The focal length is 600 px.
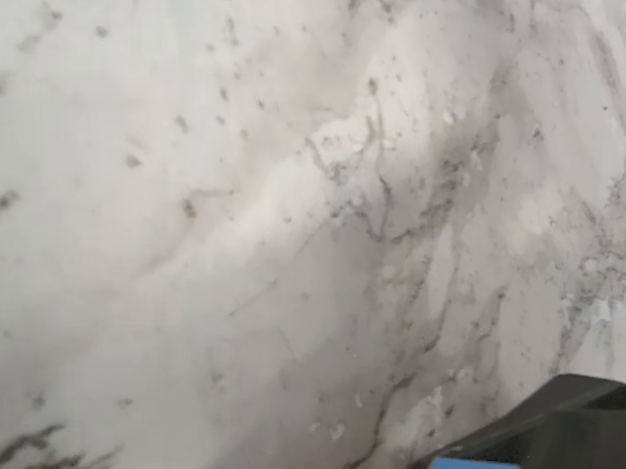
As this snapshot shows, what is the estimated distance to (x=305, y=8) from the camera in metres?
0.135

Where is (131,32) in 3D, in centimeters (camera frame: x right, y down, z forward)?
(-2.8, -2.9, 10.1)

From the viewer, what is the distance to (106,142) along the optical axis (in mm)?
95

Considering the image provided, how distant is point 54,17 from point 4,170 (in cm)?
2.3

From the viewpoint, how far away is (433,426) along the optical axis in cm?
15.5

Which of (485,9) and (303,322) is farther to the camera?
(485,9)

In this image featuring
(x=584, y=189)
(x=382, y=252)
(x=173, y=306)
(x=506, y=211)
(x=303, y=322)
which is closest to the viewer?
(x=173, y=306)

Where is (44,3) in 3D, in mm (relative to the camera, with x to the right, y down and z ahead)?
(-37, -29, 91)

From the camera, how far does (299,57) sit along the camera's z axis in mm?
132

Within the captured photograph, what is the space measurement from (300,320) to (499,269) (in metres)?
0.098

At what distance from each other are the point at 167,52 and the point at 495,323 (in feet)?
0.425

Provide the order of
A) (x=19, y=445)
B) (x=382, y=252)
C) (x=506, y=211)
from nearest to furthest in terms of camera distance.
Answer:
1. (x=19, y=445)
2. (x=382, y=252)
3. (x=506, y=211)

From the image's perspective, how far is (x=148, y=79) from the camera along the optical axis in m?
0.102

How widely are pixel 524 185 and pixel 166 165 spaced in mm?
154

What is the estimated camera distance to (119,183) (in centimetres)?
9.5

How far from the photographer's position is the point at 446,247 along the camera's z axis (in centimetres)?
17.0

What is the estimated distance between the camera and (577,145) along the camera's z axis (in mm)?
272

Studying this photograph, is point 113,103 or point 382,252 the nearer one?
point 113,103

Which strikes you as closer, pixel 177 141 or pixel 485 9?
pixel 177 141

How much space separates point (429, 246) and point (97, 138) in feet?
0.311

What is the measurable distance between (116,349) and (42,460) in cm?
1.7

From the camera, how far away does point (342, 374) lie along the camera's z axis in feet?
0.424

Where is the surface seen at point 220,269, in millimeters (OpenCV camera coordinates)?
(-16, 6, 107)
